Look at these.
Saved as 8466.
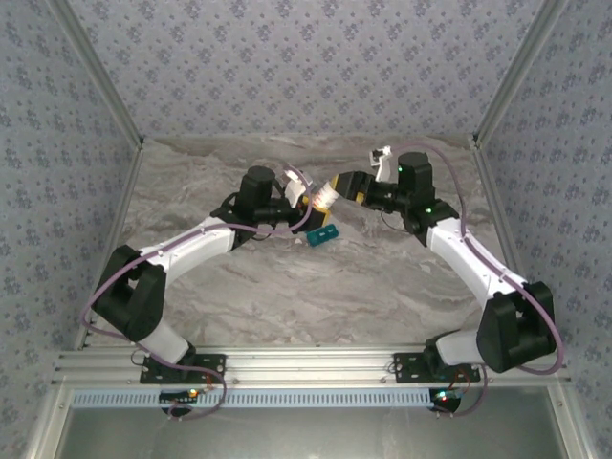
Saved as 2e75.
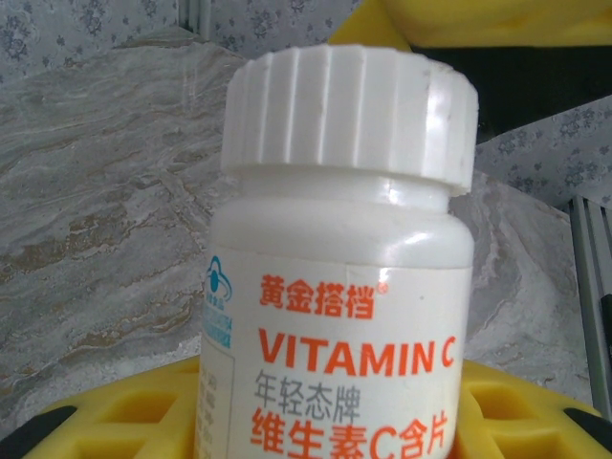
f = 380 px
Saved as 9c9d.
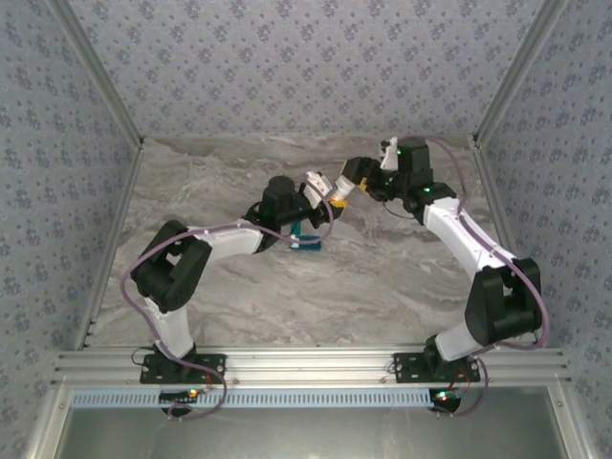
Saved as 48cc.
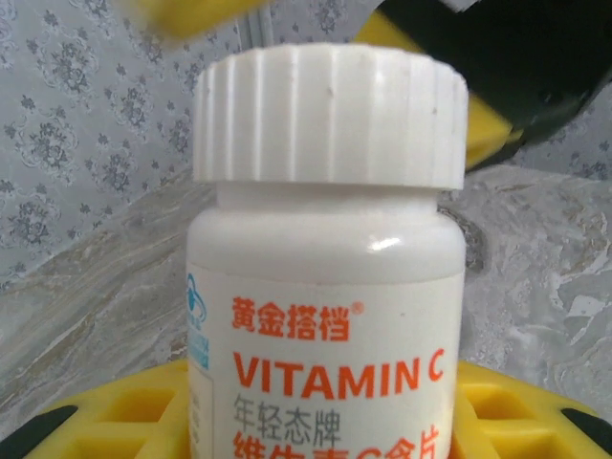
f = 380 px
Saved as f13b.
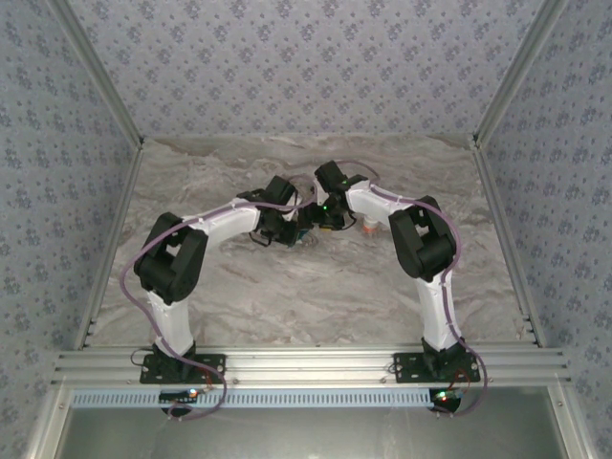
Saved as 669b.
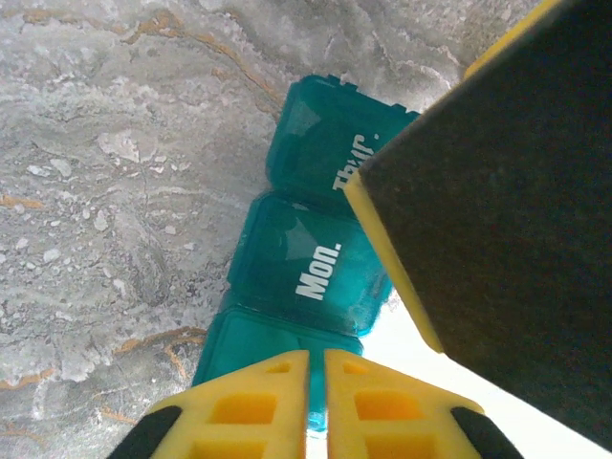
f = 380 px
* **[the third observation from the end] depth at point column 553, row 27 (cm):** 9.5
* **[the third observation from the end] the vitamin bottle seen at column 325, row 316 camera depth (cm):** 4.5
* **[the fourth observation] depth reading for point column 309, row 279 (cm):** 4.5
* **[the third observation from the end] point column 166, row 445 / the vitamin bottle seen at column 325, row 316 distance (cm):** 3.3
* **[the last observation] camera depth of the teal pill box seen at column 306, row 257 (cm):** 9.5
